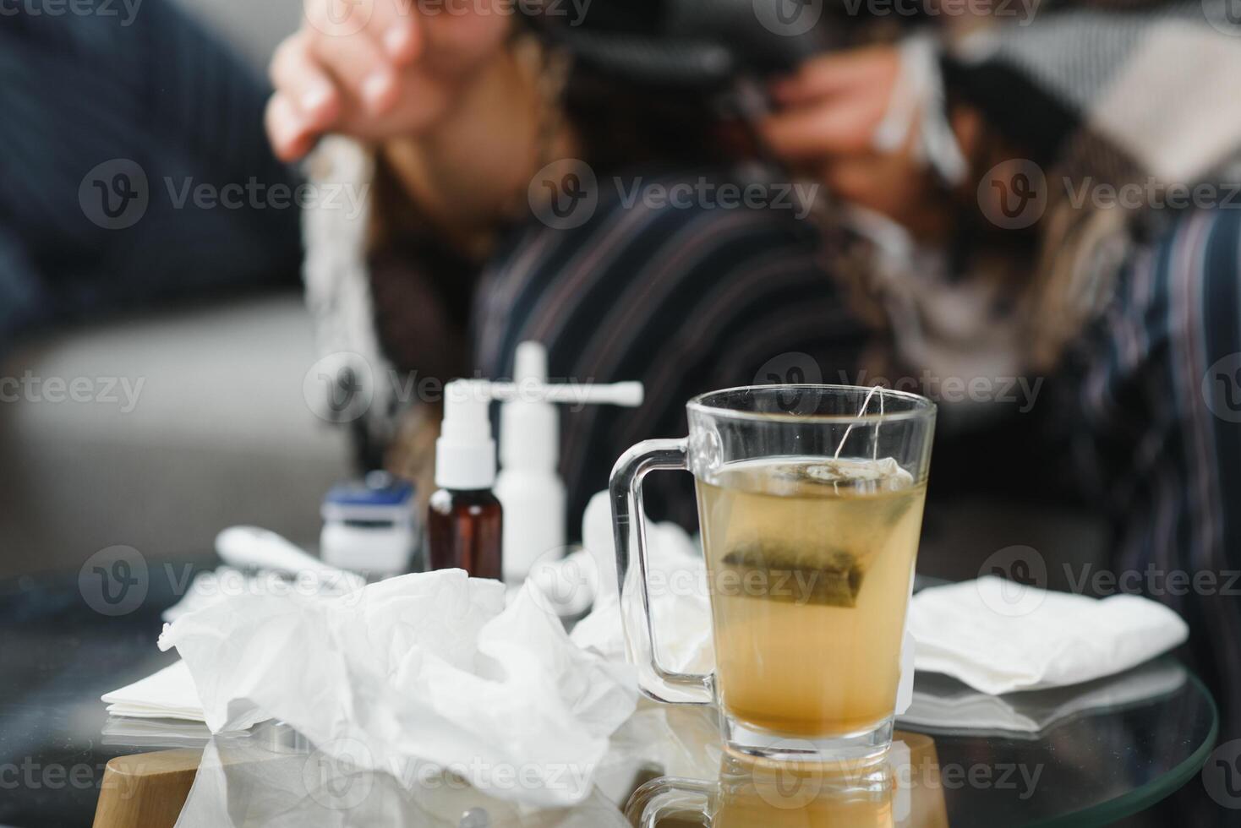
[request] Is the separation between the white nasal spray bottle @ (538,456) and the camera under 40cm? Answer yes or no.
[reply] no
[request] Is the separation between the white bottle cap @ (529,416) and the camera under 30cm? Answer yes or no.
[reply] no
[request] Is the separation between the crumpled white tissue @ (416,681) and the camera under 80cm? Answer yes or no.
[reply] yes
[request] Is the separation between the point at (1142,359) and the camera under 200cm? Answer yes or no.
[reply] yes
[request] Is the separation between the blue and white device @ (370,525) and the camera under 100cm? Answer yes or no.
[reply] yes
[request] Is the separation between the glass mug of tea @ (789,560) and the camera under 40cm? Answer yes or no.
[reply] no
